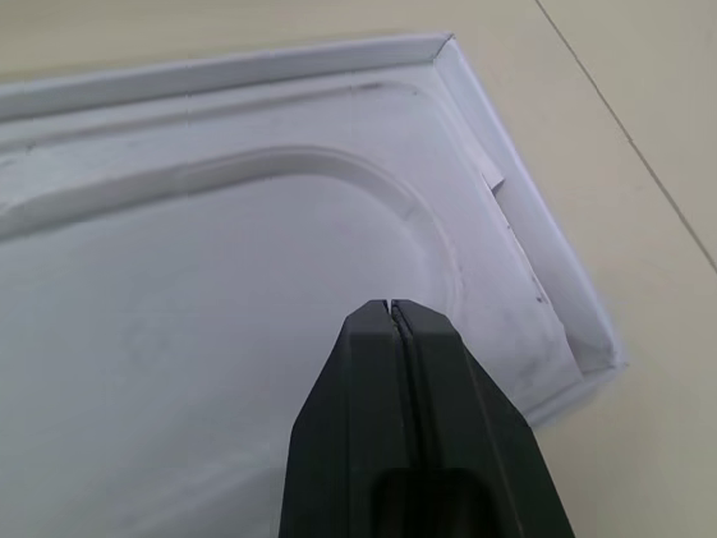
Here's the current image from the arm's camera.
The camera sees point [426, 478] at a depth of 2 inches.
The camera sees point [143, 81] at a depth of 4 inches.
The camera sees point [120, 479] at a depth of 3 inches.
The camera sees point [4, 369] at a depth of 3 inches.
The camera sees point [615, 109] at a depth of 8 inches.
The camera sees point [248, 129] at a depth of 5 inches.
